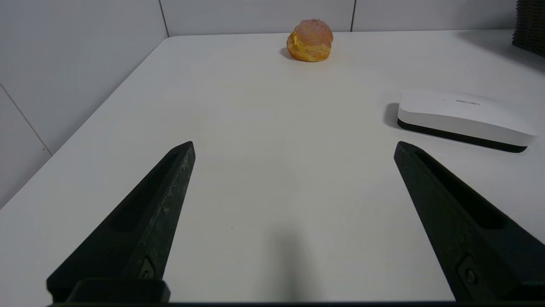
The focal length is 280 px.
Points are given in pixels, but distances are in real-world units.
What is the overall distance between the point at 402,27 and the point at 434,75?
0.721 ft

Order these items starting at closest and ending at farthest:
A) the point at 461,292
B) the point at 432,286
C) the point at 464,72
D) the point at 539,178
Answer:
1. the point at 461,292
2. the point at 432,286
3. the point at 539,178
4. the point at 464,72

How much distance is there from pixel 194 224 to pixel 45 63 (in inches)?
9.90

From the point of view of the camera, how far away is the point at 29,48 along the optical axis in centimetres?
27.7

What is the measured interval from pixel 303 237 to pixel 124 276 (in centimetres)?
16.3

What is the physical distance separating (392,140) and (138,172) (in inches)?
10.43

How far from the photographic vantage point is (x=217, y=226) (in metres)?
0.219

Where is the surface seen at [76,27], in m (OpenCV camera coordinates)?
(-0.241, -0.155, 0.339)

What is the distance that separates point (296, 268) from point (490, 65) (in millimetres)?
469

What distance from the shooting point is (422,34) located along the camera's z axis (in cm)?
55.9

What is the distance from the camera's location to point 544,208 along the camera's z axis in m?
0.223

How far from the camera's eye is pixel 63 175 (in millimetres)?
269

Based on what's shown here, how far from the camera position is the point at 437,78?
407 millimetres

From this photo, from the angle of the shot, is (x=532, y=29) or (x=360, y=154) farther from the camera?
(x=532, y=29)

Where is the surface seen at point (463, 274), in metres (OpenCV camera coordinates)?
(0.056, 0.035, 0.079)

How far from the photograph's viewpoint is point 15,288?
0.185 meters

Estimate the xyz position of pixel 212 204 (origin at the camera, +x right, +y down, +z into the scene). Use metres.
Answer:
(-0.049, 0.046, 0.236)

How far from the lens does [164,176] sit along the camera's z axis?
96 mm

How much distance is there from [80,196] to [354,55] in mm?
449

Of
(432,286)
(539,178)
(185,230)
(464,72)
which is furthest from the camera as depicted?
(464,72)

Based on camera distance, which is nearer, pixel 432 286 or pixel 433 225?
pixel 433 225

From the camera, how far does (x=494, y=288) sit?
6.7 centimetres
